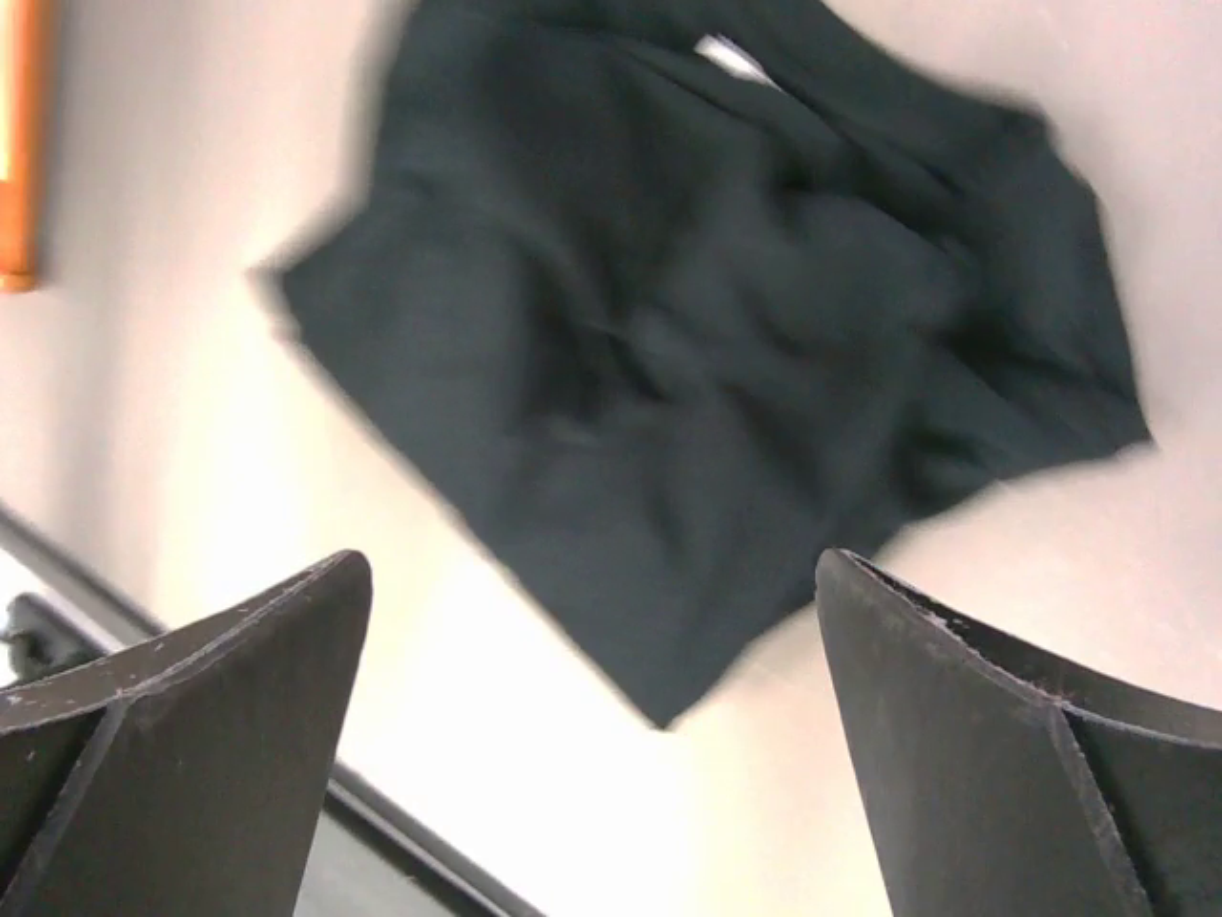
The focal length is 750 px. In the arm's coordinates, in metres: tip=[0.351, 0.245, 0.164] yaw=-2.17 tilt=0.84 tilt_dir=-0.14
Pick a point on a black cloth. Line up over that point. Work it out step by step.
Black cloth: pixel (701, 325)
Spot straight below the gripper: (734, 488)
Error right in the picture ~ -0.014 m
Error up in the picture ~ 0.051 m
Picture right, in the arm's axes = (cos(yaw), sin(yaw)) = (cos(-2.17), sin(-2.17)) = (-0.564, -0.826)
Picture up, in the arm's axes = (-sin(yaw), cos(yaw)) = (0.826, -0.564)
Move = error right * picture right + error up * picture up = -0.014 * (-0.564, -0.826) + 0.051 * (0.826, -0.564) = (0.050, -0.017) m
Target = tip + move = (0.351, 0.245) + (0.050, -0.017) = (0.401, 0.228) m
Length of the move = sqrt(0.050**2 + (-0.017)**2) = 0.053 m
Lined up already (within 0.02 m)? 0.053 >= 0.02, so no
